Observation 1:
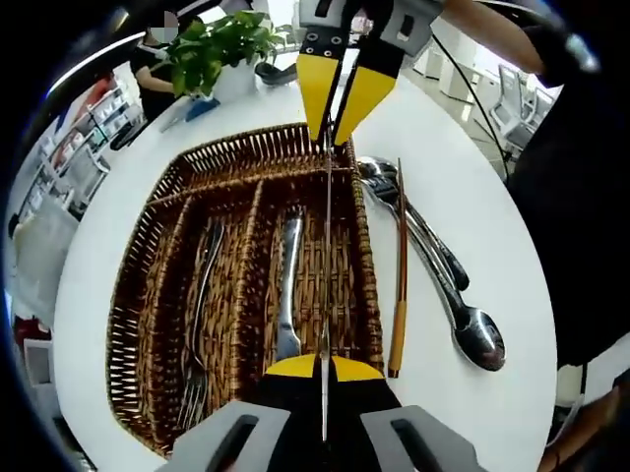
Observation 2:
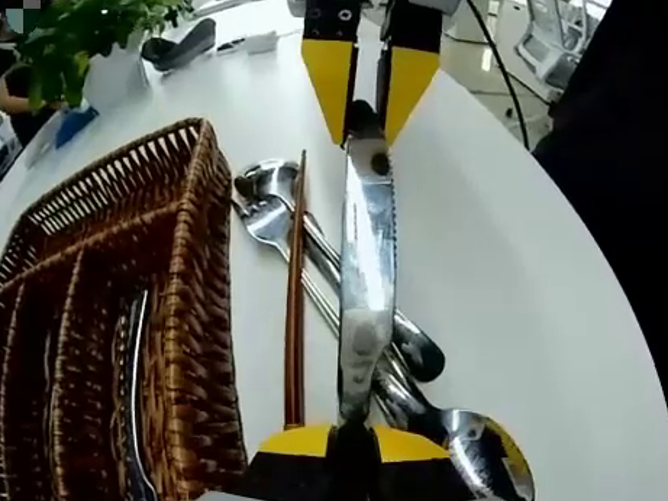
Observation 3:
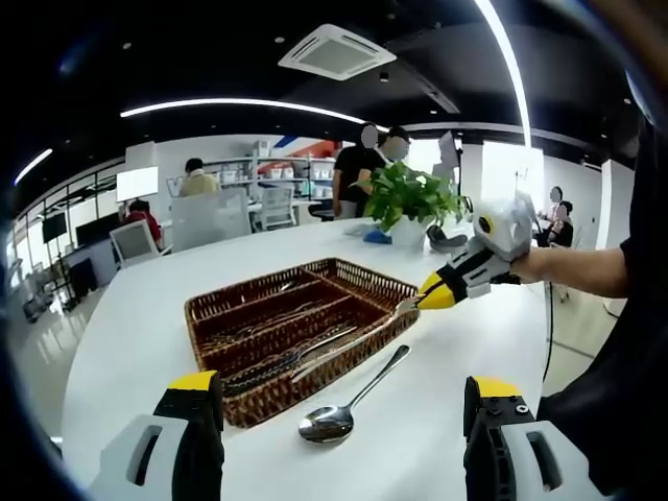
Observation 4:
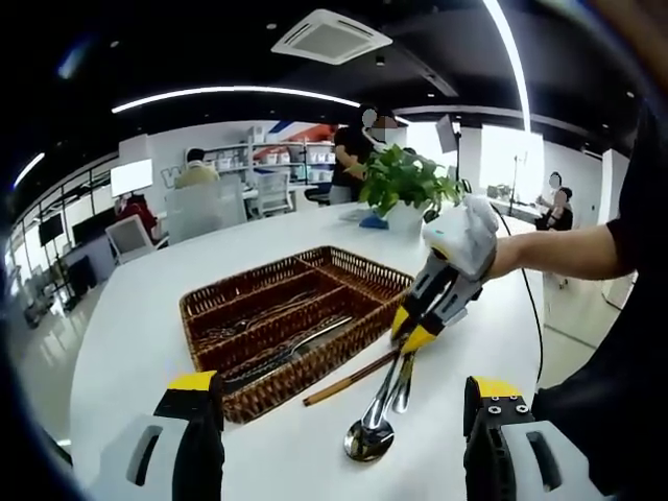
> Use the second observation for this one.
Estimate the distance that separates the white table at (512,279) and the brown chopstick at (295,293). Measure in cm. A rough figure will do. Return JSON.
{"result_cm": 12}
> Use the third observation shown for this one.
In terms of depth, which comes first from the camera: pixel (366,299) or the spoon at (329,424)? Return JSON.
{"result": "spoon at (329,424)"}
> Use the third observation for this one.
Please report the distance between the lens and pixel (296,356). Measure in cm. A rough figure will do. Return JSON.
{"result_cm": 27}
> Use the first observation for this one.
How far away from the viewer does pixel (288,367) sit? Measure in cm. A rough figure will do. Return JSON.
{"result_cm": 9}
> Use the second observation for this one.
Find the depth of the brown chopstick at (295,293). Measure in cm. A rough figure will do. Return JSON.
{"result_cm": 15}
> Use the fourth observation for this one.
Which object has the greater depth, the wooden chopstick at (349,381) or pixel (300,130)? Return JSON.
{"result": "pixel (300,130)"}
